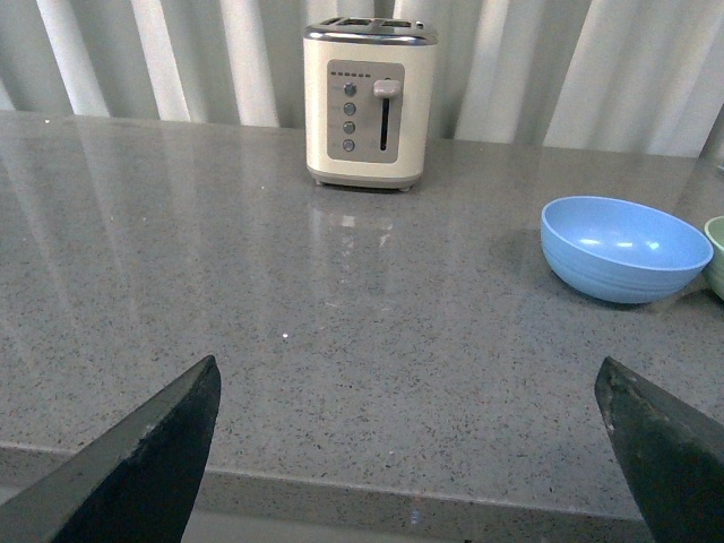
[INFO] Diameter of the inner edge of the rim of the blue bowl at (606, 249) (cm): 12.7
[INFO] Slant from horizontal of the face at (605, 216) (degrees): 73
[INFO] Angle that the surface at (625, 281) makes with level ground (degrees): 76
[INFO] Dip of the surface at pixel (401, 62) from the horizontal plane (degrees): 85
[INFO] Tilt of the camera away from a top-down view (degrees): 58
